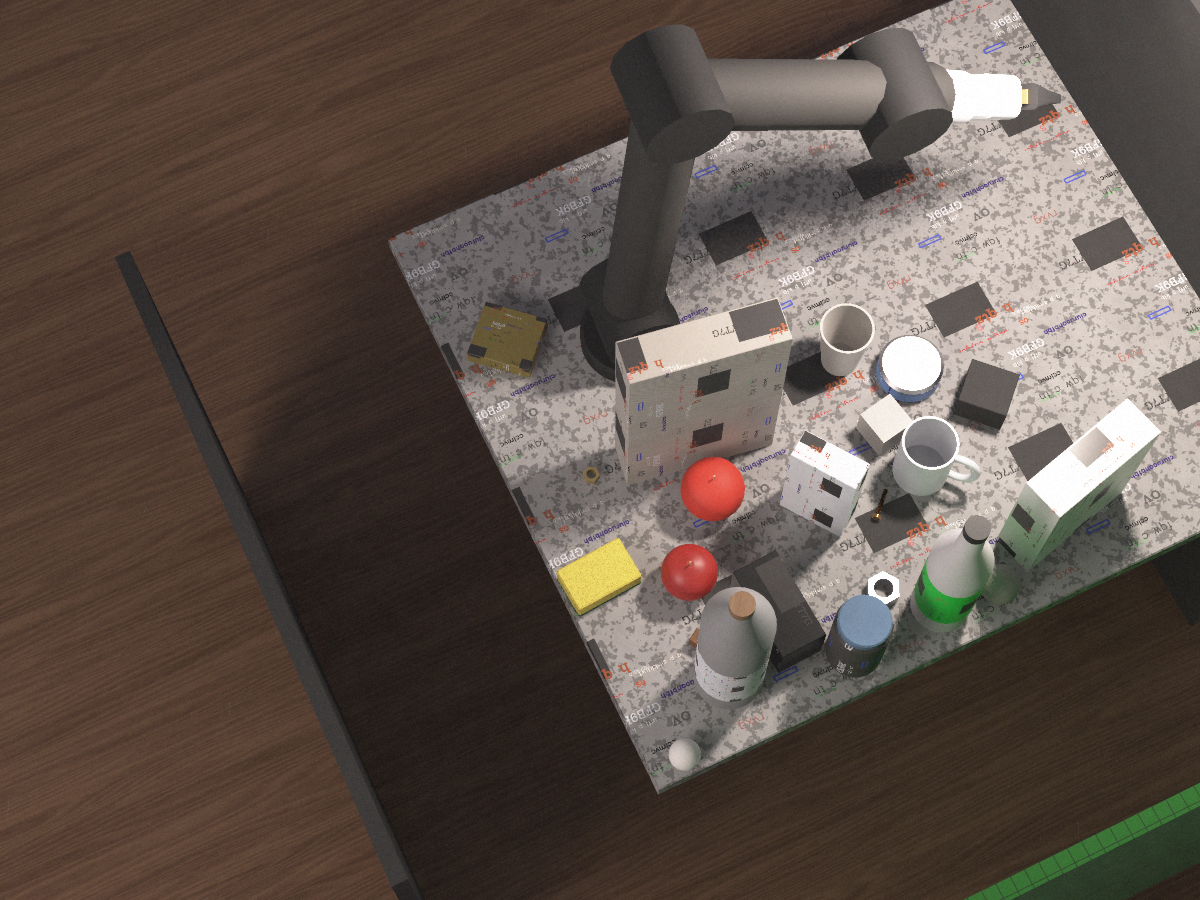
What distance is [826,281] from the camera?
9.510ft

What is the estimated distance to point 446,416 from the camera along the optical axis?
11.605 ft

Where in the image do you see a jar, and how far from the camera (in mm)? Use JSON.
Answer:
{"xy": [859, 636], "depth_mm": 2583}

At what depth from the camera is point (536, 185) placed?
116.22 inches

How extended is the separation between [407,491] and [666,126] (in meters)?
1.367

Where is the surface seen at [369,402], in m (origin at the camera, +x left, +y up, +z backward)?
(0.378, 0.078, -3.547)

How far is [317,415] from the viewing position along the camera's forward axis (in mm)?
3539

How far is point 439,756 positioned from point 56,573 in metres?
0.686

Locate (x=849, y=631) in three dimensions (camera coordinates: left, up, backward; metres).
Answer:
(-0.299, -0.217, -2.586)

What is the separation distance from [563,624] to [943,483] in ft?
2.744

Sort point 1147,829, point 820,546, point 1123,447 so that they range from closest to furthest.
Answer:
point 1147,829, point 1123,447, point 820,546

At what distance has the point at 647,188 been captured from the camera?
2.416 m

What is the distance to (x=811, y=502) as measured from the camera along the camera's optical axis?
2.717 metres

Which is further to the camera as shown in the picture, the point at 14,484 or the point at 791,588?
the point at 14,484

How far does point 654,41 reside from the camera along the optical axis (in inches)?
89.30

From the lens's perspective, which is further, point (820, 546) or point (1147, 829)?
point (820, 546)

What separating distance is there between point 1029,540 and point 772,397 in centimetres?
36.6

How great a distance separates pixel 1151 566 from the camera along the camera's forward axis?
3440 mm
